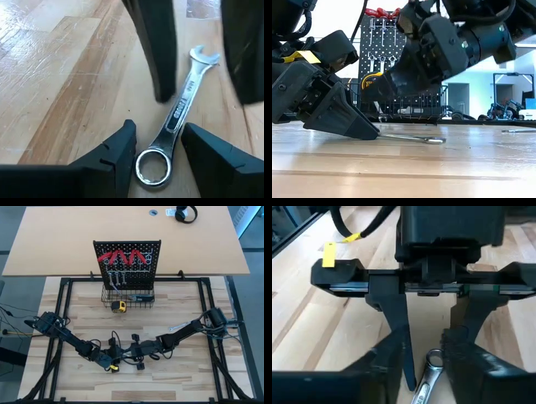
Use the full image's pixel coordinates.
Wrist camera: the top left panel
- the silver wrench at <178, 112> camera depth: 0.111 m
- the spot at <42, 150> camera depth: 0.105 m
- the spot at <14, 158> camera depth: 0.103 m
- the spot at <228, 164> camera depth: 0.058 m
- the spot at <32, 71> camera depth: 0.141 m
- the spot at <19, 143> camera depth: 0.108 m
